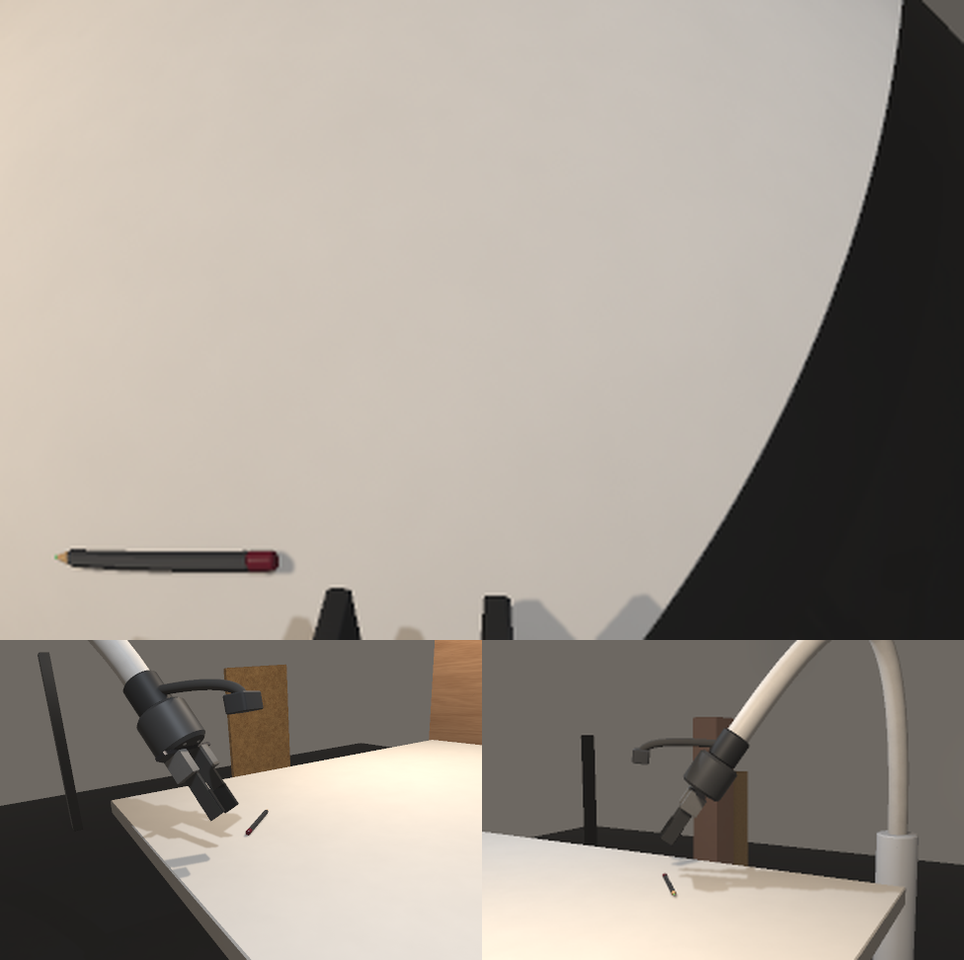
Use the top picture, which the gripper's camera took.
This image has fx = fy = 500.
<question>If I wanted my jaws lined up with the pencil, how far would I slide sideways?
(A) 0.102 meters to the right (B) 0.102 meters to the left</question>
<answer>B</answer>
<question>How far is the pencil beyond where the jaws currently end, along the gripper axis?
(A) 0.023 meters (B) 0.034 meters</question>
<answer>B</answer>
